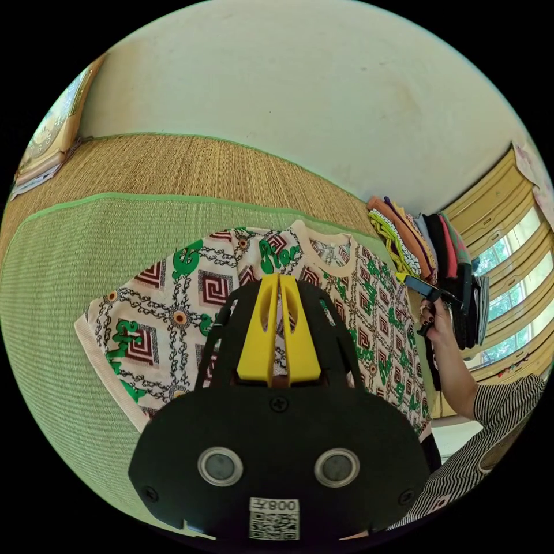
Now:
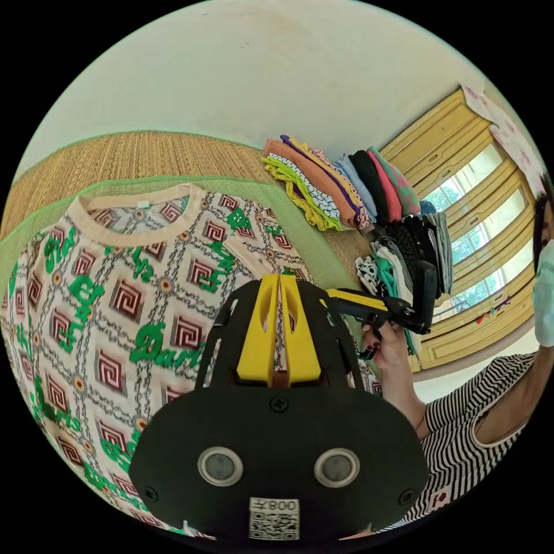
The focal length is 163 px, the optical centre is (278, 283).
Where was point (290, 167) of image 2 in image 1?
[390, 226]
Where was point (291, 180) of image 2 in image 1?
[391, 238]
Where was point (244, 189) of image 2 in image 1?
[368, 243]
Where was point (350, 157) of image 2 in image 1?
[424, 217]
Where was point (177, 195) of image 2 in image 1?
[343, 243]
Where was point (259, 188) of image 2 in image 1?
[374, 243]
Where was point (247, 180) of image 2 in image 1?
[367, 235]
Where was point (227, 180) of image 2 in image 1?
[359, 233]
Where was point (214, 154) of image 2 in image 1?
[343, 204]
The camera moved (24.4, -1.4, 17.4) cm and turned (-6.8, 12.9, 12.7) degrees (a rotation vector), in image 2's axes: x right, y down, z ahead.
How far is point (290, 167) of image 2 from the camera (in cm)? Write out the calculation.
Same point in image 1: (390, 226)
Lens distortion: too large to triangulate
Estimated depth ~ 48.6 cm
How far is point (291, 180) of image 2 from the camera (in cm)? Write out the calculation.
Same point in image 1: (391, 238)
Lens distortion: too large to triangulate
Estimated depth ~ 48.4 cm
